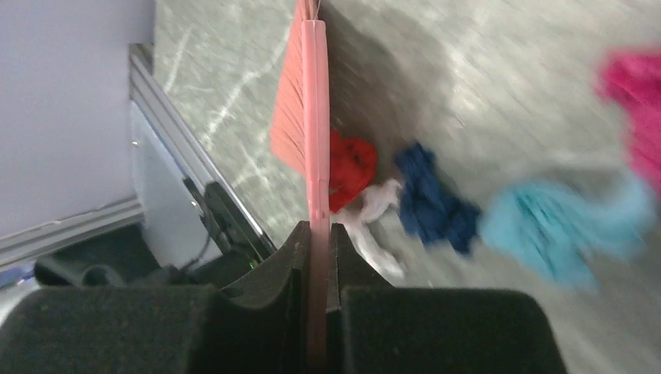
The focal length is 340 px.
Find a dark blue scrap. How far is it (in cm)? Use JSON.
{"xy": [436, 217], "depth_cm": 16.1}
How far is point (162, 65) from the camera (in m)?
0.35
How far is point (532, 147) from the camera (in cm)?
13.8
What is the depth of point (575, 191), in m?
0.13
